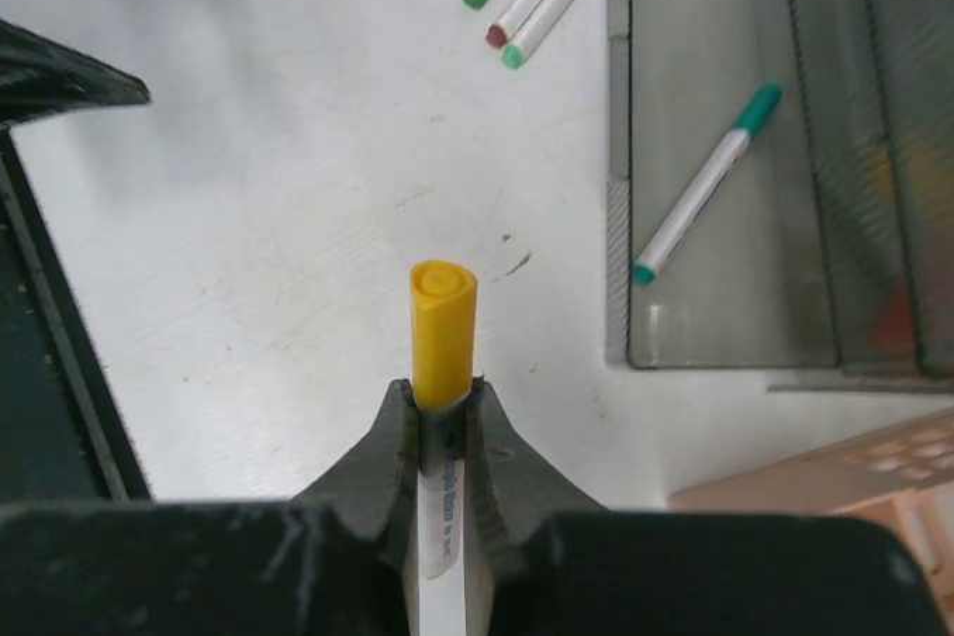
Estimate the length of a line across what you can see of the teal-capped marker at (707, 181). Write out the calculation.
Physical size ~ 12.5 cm
Edges: (636, 282), (776, 85)
Size in the image = sqrt((776 - 636)**2 + (282 - 85)**2) = 242 px
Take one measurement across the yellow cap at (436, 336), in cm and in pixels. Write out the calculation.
Physical size ~ 1.2 cm
Edges: (411, 336), (473, 336)
Size in the image = 473 - 411 = 62 px
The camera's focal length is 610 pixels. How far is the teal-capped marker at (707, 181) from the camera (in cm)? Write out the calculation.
Depth = focal length * physical size / size in the image = 610 * 12.5 / 242 = 31.5 cm
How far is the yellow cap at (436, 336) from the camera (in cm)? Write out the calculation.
Depth = focal length * physical size / size in the image = 610 * 1.2 / 62 = 11.8 cm
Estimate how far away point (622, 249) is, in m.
0.324
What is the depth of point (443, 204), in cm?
33.3
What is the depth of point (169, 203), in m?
0.343
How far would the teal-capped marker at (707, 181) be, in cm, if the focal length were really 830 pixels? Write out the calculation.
Depth = focal length * physical size / size in the image = 830 * 12.5 / 242 = 42.9 cm
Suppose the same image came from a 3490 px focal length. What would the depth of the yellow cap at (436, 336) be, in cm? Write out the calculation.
Depth = focal length * physical size / size in the image = 3490 * 1.2 / 62 = 67.5 cm
